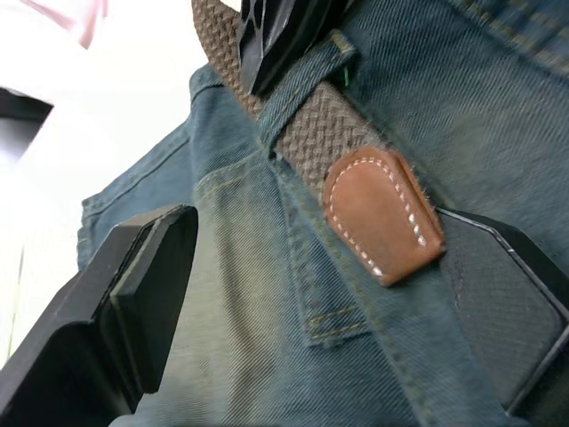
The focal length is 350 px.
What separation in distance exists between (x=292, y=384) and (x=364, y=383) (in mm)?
29

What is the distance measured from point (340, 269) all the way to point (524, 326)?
0.061m

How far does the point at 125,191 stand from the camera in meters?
0.269

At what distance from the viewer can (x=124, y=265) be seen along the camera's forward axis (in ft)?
0.212

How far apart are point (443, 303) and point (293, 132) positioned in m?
0.078

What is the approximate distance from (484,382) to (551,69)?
0.086 metres

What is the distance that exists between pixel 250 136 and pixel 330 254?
86 millimetres

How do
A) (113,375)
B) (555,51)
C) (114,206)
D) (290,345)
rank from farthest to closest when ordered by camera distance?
(114,206)
(290,345)
(555,51)
(113,375)

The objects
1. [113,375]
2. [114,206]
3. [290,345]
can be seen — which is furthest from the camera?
[114,206]

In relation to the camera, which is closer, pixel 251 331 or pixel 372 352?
pixel 372 352

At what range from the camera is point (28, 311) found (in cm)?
36.1

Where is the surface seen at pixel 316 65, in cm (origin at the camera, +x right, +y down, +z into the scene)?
(1.2, -5.4, 12.7)

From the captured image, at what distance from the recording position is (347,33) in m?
0.126

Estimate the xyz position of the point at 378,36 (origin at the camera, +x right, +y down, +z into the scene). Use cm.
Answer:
(3.3, -6.0, 11.9)

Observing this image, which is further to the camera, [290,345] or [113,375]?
[290,345]

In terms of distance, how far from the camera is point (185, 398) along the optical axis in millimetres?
150

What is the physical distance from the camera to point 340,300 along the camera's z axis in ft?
0.385

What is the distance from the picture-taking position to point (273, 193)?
0.160m

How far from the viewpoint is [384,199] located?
103mm

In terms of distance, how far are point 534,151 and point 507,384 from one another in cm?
6.2

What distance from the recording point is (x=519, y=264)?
0.066 metres

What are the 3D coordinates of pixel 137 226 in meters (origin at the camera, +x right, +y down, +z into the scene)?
(-0.031, 0.003, 0.075)

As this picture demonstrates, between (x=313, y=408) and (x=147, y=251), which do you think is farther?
(x=313, y=408)
